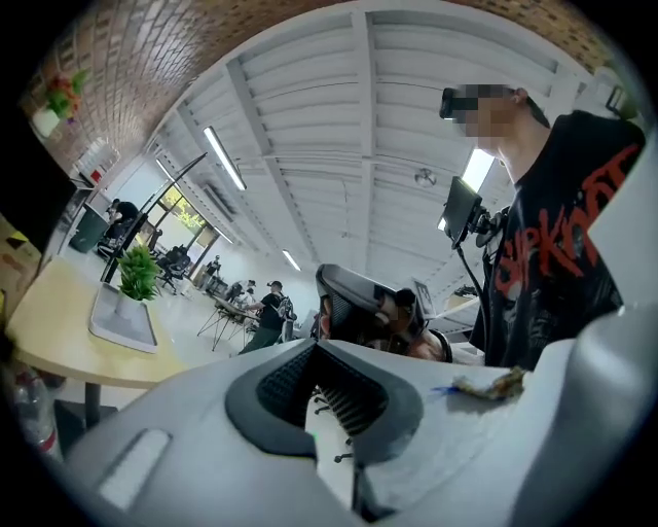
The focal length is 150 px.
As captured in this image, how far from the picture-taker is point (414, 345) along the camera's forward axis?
0.175 meters

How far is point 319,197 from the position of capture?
264.9 centimetres

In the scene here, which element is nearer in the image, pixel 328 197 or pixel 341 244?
pixel 328 197

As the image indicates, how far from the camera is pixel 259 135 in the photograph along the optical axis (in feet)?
5.788

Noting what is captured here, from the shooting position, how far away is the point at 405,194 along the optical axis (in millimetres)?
1904

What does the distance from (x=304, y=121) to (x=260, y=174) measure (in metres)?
1.532

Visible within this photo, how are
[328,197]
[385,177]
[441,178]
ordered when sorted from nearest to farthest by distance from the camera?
[441,178]
[385,177]
[328,197]

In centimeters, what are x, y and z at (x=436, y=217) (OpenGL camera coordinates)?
(151.6, 63.6, -195.1)

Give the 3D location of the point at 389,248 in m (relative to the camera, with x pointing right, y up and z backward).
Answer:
(1.156, 0.262, -2.993)

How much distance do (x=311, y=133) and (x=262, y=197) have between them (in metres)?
2.096

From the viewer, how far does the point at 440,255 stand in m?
2.472

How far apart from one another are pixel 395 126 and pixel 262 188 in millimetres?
2806

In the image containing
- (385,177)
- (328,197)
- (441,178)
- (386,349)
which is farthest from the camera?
(328,197)

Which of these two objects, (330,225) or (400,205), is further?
(330,225)

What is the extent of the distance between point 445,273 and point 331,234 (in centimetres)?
256.0

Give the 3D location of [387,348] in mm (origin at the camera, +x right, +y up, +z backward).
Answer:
(68, -106, -170)

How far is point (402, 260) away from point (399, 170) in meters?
1.934

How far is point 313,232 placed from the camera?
3.709m

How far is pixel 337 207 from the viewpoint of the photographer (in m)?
2.691

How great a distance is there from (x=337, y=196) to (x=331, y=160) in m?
0.626

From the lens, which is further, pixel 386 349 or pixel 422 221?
pixel 422 221

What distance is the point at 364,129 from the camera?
1232mm

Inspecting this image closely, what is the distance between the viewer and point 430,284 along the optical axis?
3271 mm
